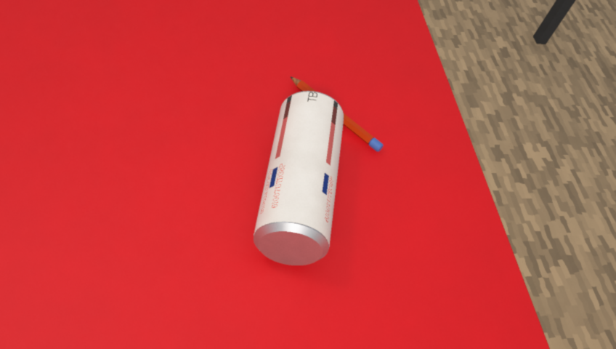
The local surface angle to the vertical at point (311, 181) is 80 degrees.
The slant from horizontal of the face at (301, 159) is 11 degrees.
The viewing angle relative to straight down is 38 degrees.
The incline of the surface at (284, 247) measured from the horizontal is 90 degrees.
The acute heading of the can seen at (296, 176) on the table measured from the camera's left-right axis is 83 degrees.
